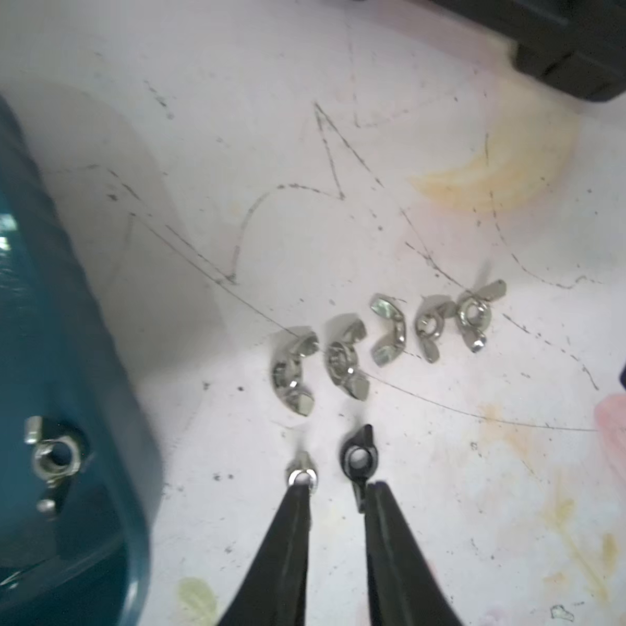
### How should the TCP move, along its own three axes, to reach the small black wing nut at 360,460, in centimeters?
right 1.2 centimetres, then down 6.7 centimetres, then forward 7.2 centimetres

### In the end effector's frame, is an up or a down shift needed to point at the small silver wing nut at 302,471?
down

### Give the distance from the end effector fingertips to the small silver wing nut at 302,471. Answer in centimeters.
9.7 centimetres

